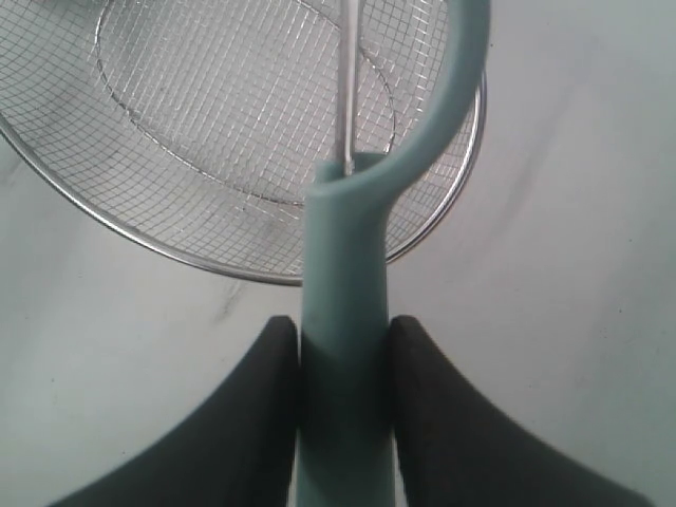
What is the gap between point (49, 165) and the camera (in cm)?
31.1

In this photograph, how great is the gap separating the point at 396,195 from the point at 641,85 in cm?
26.9

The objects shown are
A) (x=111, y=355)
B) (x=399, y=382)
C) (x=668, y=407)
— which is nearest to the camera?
(x=399, y=382)

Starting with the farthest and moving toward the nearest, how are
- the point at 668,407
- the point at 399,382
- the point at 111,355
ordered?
the point at 111,355, the point at 668,407, the point at 399,382

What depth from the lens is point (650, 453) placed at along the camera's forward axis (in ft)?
1.014

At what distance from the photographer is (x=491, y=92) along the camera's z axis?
318 mm

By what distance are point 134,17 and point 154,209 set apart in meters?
0.127

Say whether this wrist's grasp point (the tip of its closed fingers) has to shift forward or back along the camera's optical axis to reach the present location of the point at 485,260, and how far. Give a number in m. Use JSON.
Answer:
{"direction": "forward", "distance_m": 0.201}

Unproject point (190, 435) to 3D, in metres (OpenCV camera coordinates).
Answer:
(-0.022, 0.031, 0.078)

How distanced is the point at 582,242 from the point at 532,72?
0.347 feet

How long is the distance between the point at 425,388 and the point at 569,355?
268 mm

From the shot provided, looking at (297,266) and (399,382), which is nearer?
(399,382)

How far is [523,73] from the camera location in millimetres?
315

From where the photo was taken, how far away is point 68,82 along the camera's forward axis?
0.355 m

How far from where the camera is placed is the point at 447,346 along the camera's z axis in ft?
1.069

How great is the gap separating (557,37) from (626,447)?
246 millimetres

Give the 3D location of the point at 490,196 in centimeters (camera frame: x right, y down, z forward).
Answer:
(9.4, -2.1, 32.0)

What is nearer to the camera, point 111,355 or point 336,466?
point 336,466

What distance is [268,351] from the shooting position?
0.339 ft

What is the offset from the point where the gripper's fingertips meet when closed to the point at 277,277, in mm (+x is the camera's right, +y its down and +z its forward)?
(-31, -8, 154)

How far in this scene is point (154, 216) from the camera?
1.131 feet

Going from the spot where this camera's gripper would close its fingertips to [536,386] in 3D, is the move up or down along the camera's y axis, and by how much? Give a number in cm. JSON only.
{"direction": "down", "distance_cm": 6.2}

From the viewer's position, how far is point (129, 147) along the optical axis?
350mm

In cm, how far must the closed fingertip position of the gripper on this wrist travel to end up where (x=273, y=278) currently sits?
15.8

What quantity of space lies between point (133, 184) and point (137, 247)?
0.043 meters

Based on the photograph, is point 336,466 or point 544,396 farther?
point 544,396

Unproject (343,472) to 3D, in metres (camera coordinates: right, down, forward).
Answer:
(0.001, 0.049, 0.105)
